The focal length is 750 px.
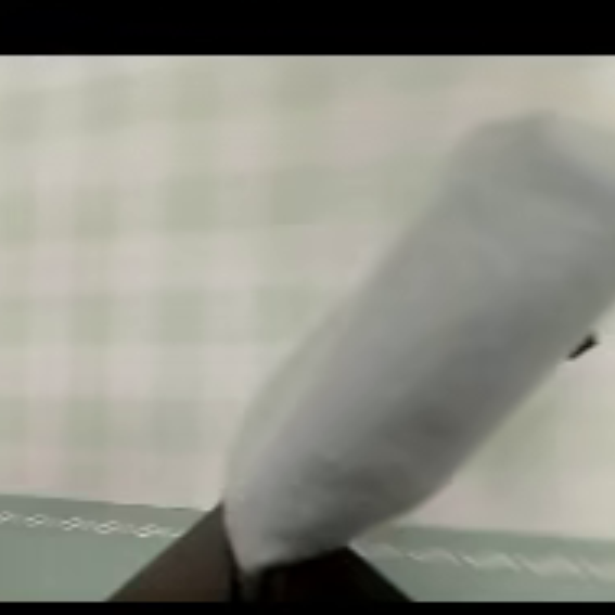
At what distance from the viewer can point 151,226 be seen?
0.550 m

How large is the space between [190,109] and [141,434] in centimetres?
24.0

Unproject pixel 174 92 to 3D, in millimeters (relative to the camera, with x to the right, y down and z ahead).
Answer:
(-97, -155, 547)

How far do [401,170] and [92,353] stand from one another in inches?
10.47

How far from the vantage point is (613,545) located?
1.449ft

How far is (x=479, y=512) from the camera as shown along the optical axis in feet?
1.536

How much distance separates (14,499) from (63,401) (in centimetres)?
9.5

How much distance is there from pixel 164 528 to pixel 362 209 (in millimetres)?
271

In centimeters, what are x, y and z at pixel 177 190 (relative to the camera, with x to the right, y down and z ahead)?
(-9.4, -8.5, 54.4)

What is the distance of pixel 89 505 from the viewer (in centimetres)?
55.9

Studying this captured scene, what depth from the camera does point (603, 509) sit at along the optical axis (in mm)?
444

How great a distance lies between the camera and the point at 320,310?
50.4cm

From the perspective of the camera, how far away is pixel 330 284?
50.3 centimetres

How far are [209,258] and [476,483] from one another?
23.7cm

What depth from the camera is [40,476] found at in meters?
0.575

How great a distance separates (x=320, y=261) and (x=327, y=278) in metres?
0.012

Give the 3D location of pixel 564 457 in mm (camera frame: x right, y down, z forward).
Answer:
(153, 90, 452)

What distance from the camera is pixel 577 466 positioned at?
44.9cm
